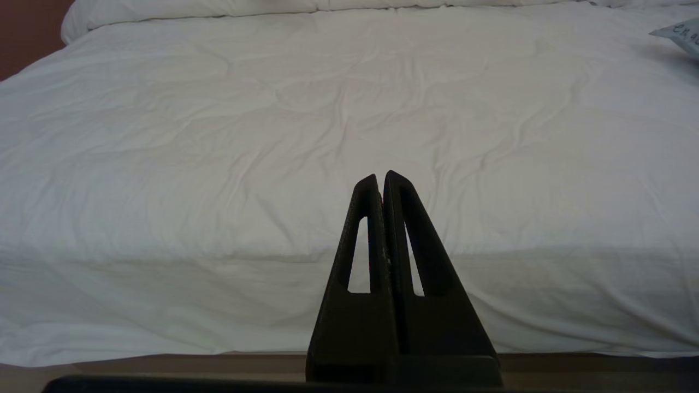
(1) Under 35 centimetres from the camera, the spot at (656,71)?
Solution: No
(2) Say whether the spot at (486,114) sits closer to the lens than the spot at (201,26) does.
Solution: Yes
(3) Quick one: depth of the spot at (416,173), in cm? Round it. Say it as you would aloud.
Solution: Fifty-two centimetres
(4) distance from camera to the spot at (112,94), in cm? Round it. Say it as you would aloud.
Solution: Seventy-three centimetres
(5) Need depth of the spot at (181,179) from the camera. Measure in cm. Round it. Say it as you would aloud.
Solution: Fifty-three centimetres
